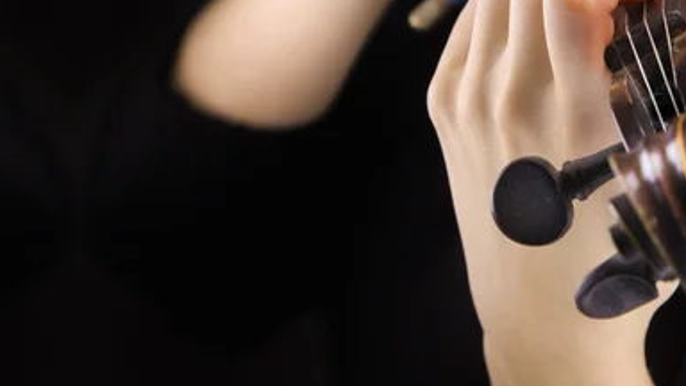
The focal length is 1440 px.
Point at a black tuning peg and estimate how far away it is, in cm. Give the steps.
Pixel: (545, 195)
Edges: (497, 224), (622, 151)
Size in the image = √((622 - 497)² + (224 - 151)²) = 145 px
Real size ≈ 3.7 cm
Depth = focal length · real size / size in the image = 1440 · 3.7 / 145 = 36.7 cm
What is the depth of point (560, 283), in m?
0.427
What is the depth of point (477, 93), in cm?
43.6
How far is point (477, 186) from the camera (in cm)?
44.4
